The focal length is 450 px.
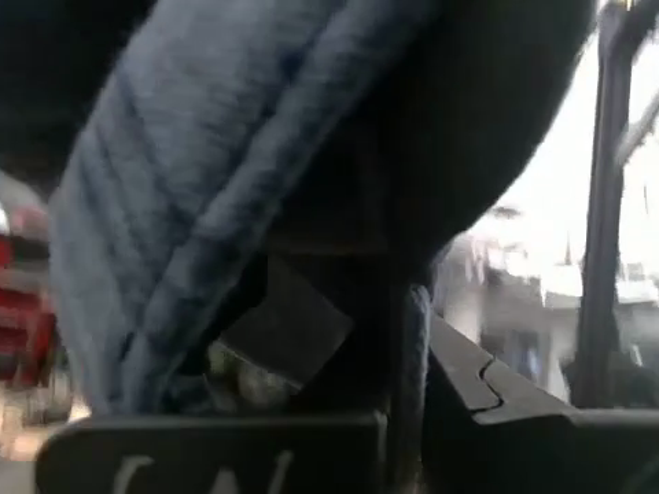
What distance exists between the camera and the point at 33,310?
4.639 m

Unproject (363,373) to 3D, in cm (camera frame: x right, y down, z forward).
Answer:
(0.5, 2.0, 6.9)

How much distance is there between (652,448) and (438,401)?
0.042 meters

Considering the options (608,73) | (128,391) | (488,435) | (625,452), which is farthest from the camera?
(608,73)

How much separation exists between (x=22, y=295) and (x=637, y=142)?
5.441 m

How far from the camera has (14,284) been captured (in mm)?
4692

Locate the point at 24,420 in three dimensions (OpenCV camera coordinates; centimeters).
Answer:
(-124.0, 70.8, 187.0)

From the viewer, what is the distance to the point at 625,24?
0.610 metres

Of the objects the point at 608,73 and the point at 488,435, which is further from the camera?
the point at 608,73

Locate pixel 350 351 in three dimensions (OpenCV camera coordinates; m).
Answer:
(0.004, 0.018, 0.077)

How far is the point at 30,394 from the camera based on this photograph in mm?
2175

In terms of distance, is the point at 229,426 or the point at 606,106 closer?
the point at 229,426

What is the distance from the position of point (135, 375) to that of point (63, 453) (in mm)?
46

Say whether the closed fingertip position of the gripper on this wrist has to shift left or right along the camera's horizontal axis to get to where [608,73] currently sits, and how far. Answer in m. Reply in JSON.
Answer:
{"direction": "right", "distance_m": 0.392}

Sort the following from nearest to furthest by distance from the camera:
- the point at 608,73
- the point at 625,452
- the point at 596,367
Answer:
1. the point at 625,452
2. the point at 596,367
3. the point at 608,73

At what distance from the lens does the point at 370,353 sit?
7.7 cm

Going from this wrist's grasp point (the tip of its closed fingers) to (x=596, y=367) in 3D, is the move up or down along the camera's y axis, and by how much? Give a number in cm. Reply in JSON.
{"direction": "down", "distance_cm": 13.6}

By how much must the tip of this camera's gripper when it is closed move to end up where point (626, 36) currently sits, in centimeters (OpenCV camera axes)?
(41.3, -32.6, 50.4)

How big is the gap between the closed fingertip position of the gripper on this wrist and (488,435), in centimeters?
5.5

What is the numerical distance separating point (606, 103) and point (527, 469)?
72.3 cm

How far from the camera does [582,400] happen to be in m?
0.546

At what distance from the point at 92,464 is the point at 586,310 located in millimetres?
646

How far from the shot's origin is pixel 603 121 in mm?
610

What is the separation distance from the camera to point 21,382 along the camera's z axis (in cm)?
248.5

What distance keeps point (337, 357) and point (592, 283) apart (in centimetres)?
60.6

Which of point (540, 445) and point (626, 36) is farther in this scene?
point (626, 36)

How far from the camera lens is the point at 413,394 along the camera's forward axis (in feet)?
0.250
